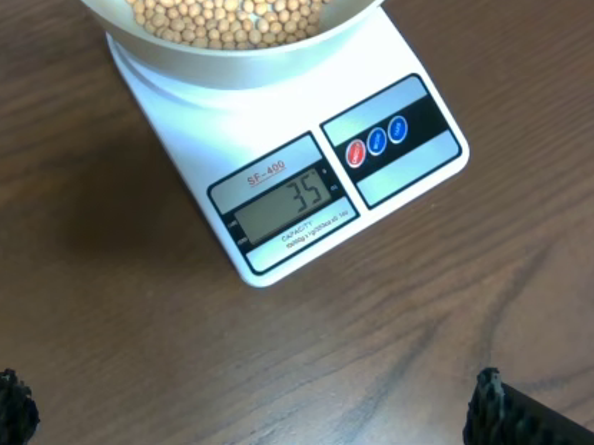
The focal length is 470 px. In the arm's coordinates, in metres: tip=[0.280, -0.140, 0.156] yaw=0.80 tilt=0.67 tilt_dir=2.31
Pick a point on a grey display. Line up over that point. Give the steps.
Grey display: at (297, 199)
Where the gripper would land: (238, 367)
Error right in the image ~ 0.031 m
Error up in the image ~ 0.090 m
Image right, in the arm's axes = (cos(yaw), sin(yaw)) = (cos(0.80), sin(0.80)) = (0.697, 0.717)
Image up, in the arm's axes = (-sin(yaw), cos(yaw)) = (-0.717, 0.697)
Move = error right * image right + error up * image up = 0.031 * (0.697, 0.717) + 0.090 * (-0.717, 0.697) = (-0.043, 0.085) m
Goal = tip + move = (0.280, -0.140) + (-0.043, 0.085) = (0.237, -0.055) m
Length of the move = sqrt((-0.043)**2 + 0.085**2) = 0.095 m
Already lined up (within 0.02 m)? 0.095 >= 0.02, so no
